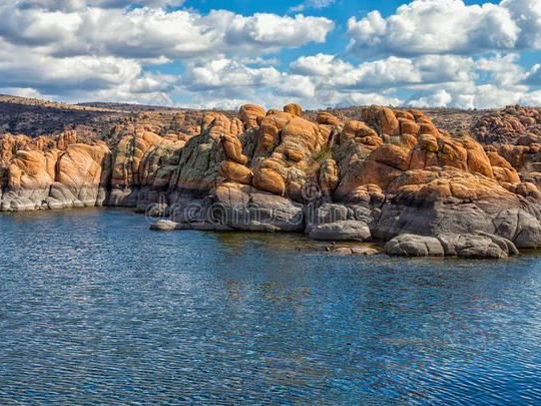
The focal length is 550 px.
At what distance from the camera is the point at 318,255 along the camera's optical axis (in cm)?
5458

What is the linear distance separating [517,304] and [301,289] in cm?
1512

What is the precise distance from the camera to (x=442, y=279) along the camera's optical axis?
4443cm

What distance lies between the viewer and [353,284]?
1692 inches

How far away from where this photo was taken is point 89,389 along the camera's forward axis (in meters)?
24.3

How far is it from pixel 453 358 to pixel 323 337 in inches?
279

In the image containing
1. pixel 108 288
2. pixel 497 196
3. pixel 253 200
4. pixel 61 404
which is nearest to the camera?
pixel 61 404

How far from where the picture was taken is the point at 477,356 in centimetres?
2857

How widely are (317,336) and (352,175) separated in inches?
1668

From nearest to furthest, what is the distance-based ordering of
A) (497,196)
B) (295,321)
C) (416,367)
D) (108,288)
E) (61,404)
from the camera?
(61,404), (416,367), (295,321), (108,288), (497,196)

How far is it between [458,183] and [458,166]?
747 centimetres

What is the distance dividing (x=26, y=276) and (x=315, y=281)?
78.2 feet

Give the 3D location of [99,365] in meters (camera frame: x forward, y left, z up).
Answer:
(26.93, 8.45, -8.03)

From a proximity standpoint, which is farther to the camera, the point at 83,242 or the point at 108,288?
the point at 83,242

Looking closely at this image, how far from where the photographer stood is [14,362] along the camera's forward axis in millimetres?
27159

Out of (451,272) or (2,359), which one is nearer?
(2,359)

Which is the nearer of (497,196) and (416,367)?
(416,367)

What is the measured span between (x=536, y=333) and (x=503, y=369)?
21.0ft

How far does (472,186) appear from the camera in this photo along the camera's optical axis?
197 feet

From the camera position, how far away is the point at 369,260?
5174 cm

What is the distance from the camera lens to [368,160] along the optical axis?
71.1m

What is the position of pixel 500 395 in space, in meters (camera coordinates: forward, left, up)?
(24.37, -10.18, -8.52)

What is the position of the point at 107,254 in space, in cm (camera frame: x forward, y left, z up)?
(5523, 1651, -518)
